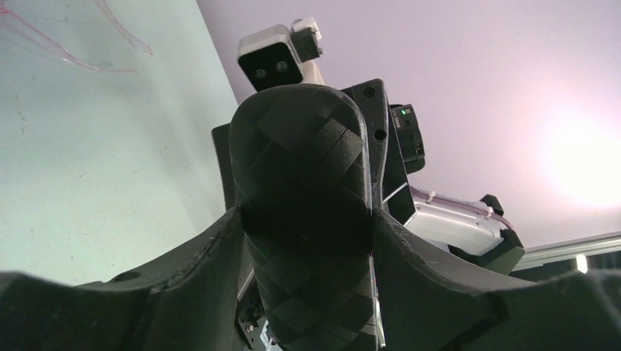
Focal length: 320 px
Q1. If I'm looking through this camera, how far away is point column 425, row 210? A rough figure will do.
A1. 39 cm

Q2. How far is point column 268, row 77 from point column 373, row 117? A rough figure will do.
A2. 9 cm

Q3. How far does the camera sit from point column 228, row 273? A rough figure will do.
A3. 10 cm

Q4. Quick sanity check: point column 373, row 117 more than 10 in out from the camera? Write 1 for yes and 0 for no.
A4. 0

